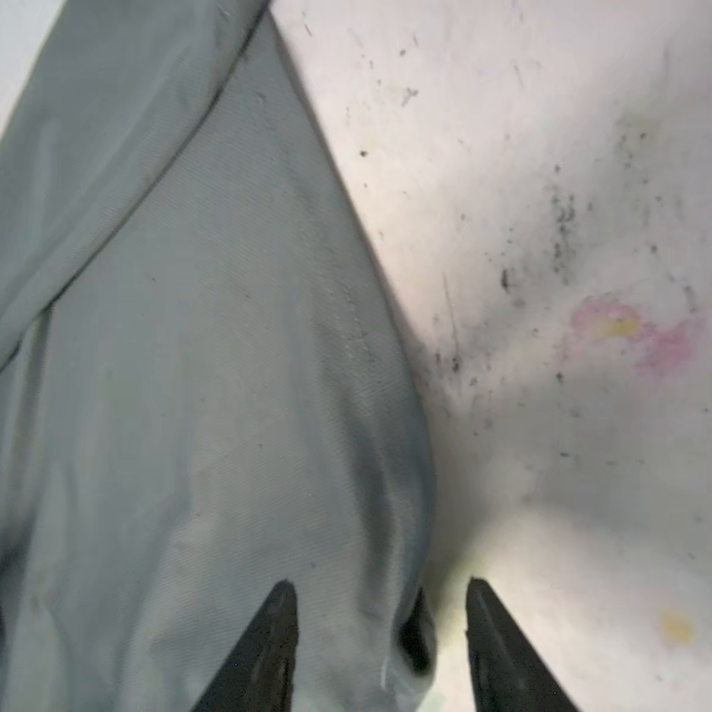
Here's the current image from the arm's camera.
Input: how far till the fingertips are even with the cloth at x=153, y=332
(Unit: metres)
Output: 0.111 metres from the fingertips.
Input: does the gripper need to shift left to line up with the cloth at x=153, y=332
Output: Yes
